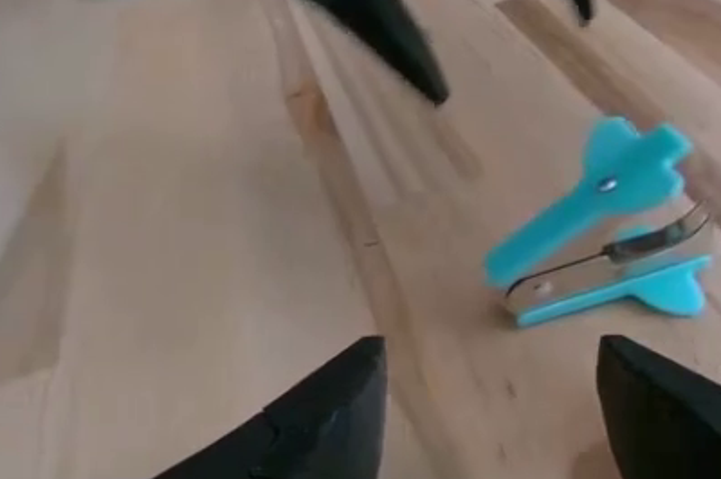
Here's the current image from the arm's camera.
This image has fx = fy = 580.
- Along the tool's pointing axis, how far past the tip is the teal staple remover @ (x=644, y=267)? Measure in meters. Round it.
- 0.04 m in the pointing direction.
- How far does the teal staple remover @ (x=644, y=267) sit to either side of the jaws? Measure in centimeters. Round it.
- Close to 4 cm to the right.
